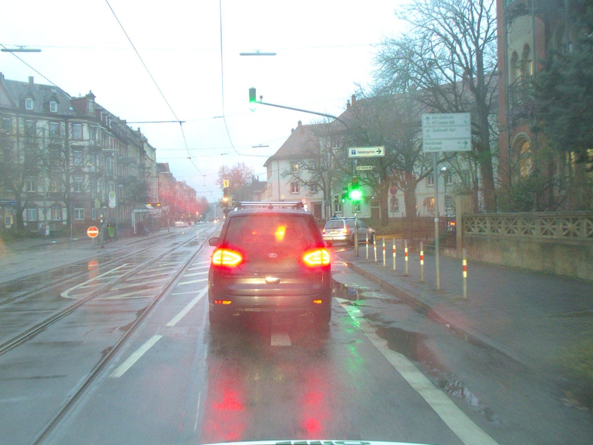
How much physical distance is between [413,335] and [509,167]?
1818cm

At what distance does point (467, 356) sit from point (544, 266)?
27.8ft

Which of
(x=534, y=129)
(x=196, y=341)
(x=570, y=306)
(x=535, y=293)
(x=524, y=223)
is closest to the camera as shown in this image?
(x=196, y=341)

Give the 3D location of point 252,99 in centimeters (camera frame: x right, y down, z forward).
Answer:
(-175, -468, 2377)

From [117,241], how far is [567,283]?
2836 centimetres

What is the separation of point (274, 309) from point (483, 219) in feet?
37.8

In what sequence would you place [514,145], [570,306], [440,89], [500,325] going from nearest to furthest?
[500,325] < [570,306] < [514,145] < [440,89]

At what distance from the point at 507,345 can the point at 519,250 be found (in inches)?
349

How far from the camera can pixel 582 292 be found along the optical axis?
1079 cm

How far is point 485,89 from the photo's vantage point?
3541 centimetres

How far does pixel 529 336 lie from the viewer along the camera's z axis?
26.1 feet

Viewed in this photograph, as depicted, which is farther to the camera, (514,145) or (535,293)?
(514,145)

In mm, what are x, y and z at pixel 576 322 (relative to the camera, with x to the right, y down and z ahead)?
(3917, 1333, 8409)

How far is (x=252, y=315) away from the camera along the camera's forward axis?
793 cm

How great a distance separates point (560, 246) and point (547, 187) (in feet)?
40.3

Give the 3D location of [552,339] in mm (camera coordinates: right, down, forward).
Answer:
(3225, 1400, 7592)

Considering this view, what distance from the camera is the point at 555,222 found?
14070 mm

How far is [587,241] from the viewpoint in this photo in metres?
12.6

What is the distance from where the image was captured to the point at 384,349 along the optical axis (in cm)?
740

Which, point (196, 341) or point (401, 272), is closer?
point (196, 341)

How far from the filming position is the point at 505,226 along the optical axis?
16.4 m

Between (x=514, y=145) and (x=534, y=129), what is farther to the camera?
(x=514, y=145)

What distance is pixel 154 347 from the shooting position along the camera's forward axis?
293 inches
